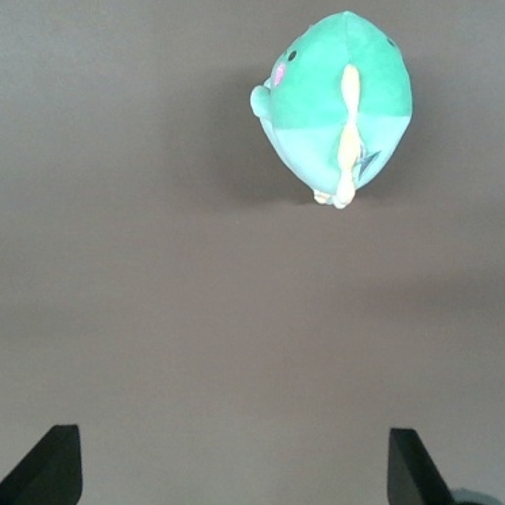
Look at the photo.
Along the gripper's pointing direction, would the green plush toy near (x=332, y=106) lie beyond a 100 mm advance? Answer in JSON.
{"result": true}

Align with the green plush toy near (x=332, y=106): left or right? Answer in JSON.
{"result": "right"}

